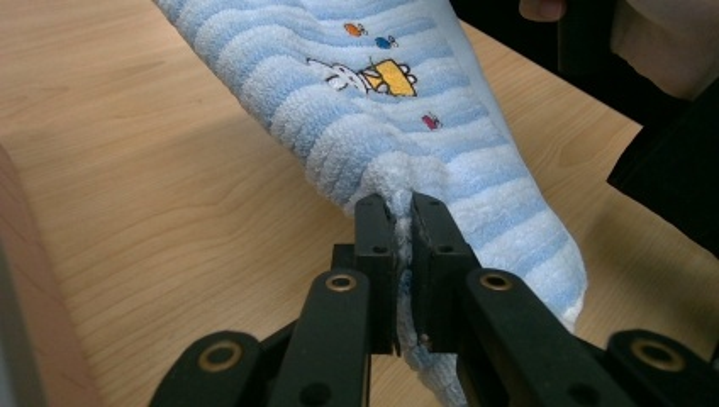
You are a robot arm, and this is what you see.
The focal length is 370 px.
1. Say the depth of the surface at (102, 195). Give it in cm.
21.9
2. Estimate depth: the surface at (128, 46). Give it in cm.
31.4
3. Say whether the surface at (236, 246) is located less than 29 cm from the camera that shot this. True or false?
true
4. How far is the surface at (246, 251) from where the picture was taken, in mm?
208
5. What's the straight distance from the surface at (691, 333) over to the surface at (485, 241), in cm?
17.1
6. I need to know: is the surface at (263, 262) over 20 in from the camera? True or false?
false
